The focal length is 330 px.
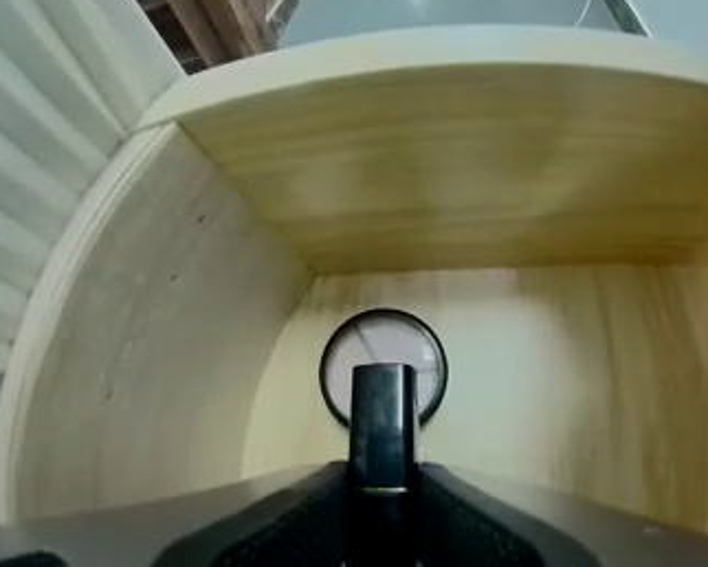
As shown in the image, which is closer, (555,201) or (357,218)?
(555,201)

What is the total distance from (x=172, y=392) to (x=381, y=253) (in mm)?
94

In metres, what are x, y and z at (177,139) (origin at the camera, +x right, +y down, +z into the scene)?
(-0.044, -0.036, 0.075)

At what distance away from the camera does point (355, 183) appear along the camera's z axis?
9.6 centimetres

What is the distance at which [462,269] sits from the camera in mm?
145

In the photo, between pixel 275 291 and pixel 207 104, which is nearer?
pixel 207 104

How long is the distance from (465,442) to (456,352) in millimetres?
37

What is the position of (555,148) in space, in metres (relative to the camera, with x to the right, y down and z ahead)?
(0.050, -0.035, 0.073)

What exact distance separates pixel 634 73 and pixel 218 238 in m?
0.12

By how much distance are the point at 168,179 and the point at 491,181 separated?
87mm

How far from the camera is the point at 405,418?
107 mm

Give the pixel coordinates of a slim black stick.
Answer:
(381, 440)

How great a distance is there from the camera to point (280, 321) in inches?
6.10

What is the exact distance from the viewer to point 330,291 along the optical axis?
0.523 feet

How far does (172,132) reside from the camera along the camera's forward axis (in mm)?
74

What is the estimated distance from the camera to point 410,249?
13.3 centimetres

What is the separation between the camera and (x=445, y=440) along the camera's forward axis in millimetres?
121

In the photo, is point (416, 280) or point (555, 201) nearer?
point (555, 201)
